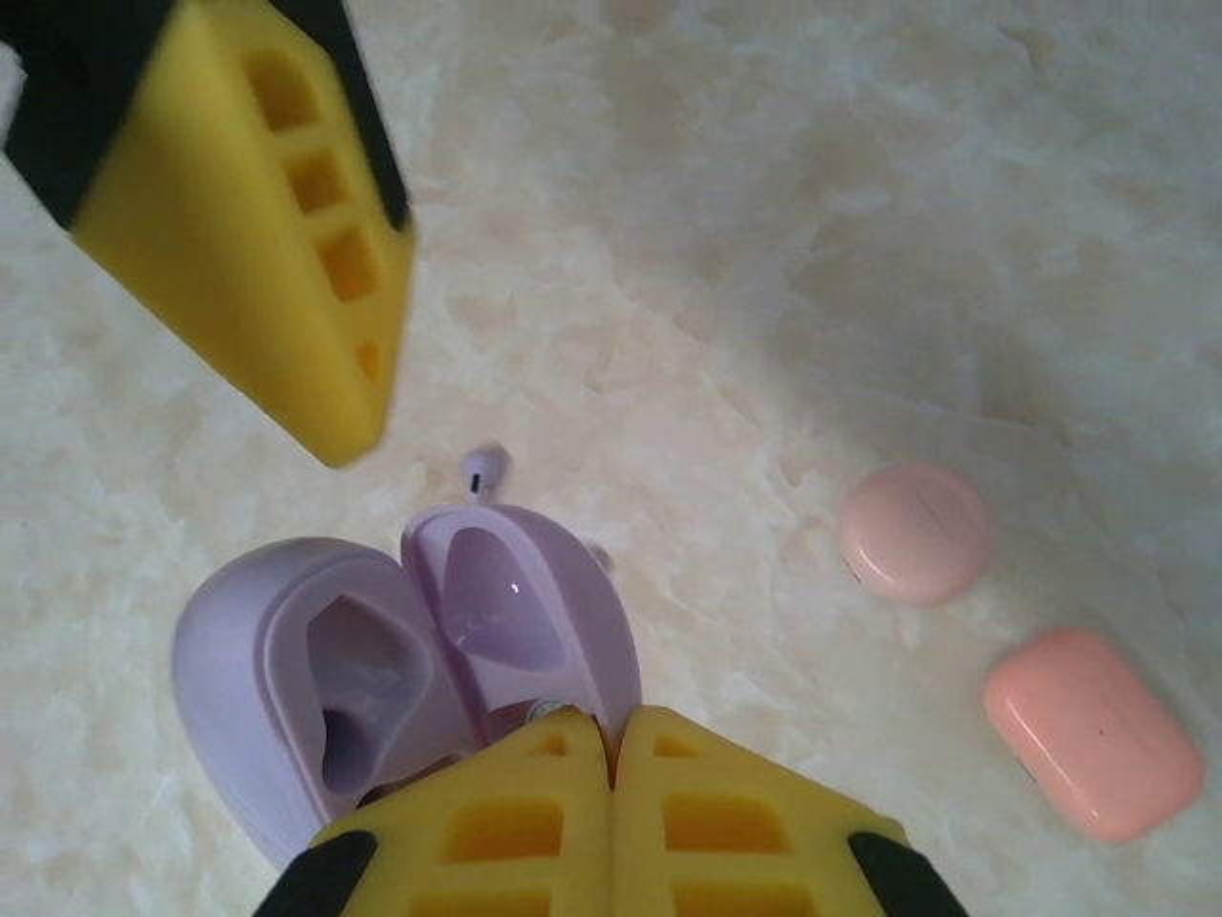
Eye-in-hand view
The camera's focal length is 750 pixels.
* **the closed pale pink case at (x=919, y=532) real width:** 0.048 meters
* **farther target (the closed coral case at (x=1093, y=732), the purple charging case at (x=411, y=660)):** The closed coral case
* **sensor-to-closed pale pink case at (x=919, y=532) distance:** 0.253 meters
